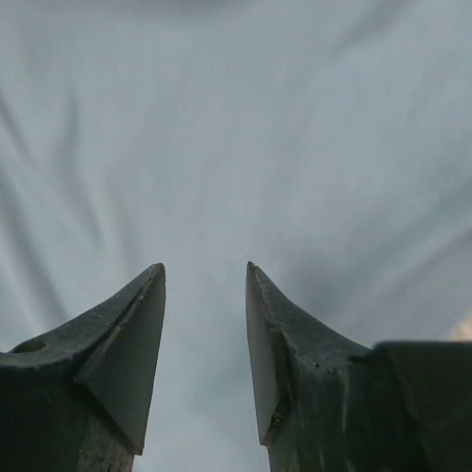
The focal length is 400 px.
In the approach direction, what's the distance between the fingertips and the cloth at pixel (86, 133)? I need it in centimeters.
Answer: 12.8
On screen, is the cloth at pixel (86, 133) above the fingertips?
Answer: yes
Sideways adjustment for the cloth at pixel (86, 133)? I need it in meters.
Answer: 0.080 to the left
